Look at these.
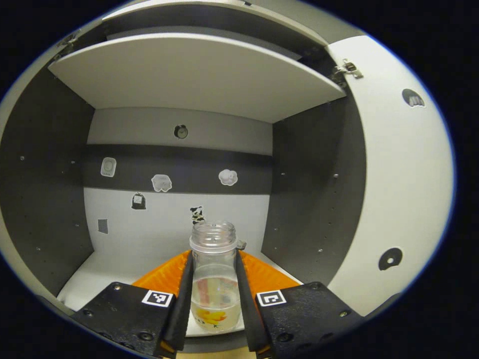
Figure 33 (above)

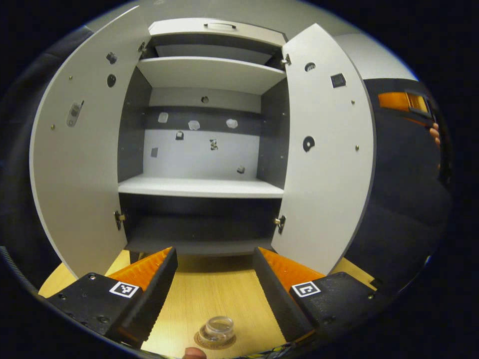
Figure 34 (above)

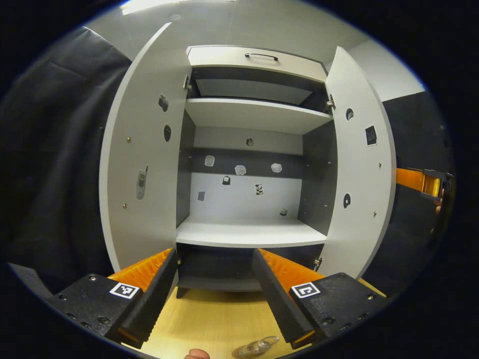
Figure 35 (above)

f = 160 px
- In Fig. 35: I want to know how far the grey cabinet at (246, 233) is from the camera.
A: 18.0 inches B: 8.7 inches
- A
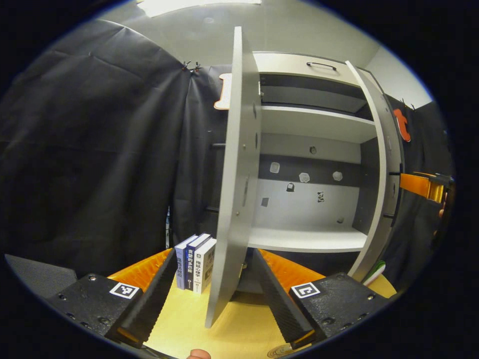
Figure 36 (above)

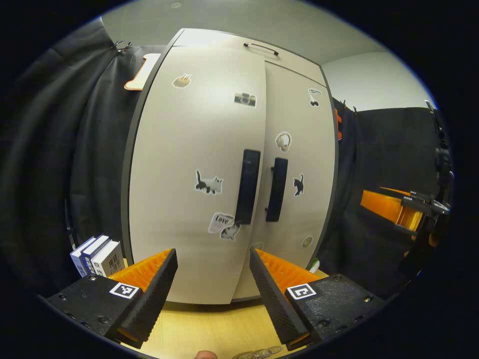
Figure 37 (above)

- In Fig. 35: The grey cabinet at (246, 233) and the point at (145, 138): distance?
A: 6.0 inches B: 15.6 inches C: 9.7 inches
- B
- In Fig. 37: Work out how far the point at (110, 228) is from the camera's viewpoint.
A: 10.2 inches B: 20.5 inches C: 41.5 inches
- B
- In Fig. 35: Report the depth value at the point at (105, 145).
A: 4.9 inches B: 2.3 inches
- A
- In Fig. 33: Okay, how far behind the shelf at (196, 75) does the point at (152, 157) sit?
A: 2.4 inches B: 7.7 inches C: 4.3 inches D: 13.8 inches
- C
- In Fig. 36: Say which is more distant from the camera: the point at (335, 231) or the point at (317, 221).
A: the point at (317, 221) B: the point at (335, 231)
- A
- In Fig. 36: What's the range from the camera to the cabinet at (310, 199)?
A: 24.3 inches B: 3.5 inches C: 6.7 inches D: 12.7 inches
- A
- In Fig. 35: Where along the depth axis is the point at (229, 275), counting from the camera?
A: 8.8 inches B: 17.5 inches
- B
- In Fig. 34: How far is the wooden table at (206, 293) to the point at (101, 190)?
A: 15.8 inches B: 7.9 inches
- A
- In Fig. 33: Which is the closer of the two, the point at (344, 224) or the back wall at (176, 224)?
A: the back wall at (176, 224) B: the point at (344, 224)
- B
